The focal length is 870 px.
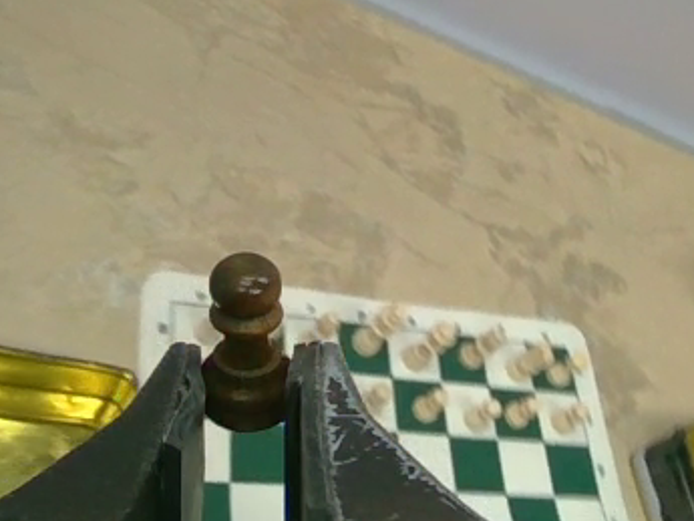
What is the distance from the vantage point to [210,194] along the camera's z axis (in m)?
0.593

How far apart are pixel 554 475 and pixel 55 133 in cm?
40.5

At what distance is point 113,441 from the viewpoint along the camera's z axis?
0.100 meters

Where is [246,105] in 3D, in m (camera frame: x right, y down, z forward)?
(-0.076, -0.117, 0.645)

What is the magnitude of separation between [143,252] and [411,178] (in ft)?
0.748

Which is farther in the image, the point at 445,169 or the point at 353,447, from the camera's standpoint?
the point at 445,169

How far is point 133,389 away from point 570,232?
16.01 inches

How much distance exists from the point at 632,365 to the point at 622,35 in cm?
29.9

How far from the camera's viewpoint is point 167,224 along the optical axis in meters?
0.568

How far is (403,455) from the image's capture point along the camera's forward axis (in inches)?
3.98

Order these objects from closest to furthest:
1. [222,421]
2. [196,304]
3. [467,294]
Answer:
[222,421]
[196,304]
[467,294]

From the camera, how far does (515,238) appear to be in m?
0.689

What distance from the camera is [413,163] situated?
685mm

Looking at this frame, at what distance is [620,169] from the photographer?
78.5cm

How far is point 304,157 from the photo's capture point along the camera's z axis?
644 mm

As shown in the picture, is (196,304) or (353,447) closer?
(353,447)

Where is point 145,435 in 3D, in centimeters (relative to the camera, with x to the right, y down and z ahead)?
(-2.4, 2.1, 10.2)

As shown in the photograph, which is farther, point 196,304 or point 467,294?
point 467,294

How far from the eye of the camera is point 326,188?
63.8 centimetres

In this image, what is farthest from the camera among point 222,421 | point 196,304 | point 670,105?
point 670,105

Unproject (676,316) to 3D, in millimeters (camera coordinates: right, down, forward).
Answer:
(268, 45, 719)

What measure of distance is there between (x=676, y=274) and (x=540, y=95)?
0.650 feet

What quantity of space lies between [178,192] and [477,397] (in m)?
0.247
